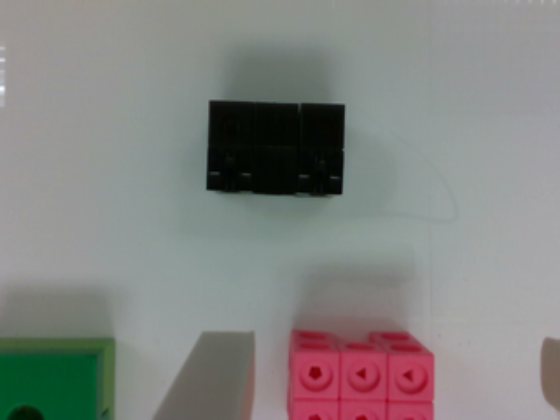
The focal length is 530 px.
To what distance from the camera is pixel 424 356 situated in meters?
0.225

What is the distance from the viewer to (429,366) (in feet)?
0.737

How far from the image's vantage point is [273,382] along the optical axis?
26.1cm

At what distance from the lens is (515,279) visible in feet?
0.865

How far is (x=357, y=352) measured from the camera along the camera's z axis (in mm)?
225

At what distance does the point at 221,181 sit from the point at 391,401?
0.383ft

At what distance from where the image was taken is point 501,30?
0.867 feet

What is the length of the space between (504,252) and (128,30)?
0.212 meters

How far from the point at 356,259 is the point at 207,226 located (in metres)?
0.075

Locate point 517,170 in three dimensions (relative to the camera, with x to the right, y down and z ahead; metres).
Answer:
(0.115, -0.019, 0.264)

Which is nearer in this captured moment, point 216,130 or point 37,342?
point 216,130

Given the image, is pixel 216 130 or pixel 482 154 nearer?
pixel 216 130

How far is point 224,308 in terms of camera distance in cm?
26.1

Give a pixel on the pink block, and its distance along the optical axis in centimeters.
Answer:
(357, 373), 22.6 centimeters

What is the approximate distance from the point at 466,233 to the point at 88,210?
0.603ft

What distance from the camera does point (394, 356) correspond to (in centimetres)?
22.5

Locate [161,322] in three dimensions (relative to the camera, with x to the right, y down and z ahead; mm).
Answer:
(-58, 55, 260)
